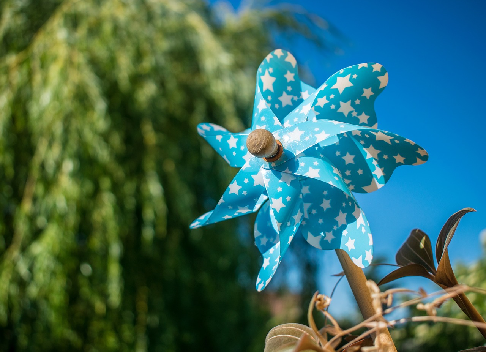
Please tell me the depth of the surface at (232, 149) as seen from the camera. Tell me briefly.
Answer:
The depth of the surface at (232, 149) is 67.7 centimetres.
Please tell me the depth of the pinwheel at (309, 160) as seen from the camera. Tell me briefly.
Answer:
The depth of the pinwheel at (309, 160) is 60.2 centimetres.
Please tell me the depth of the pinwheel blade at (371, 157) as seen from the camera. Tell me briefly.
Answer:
The depth of the pinwheel blade at (371, 157) is 59.7 centimetres.
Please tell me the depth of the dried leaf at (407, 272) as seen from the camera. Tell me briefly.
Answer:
The depth of the dried leaf at (407, 272) is 56.1 centimetres.
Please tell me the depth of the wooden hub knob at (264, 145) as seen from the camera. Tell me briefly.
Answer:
The depth of the wooden hub knob at (264, 145) is 56.3 centimetres.
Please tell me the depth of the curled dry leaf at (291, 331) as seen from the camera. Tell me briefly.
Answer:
The depth of the curled dry leaf at (291, 331) is 52.0 centimetres.
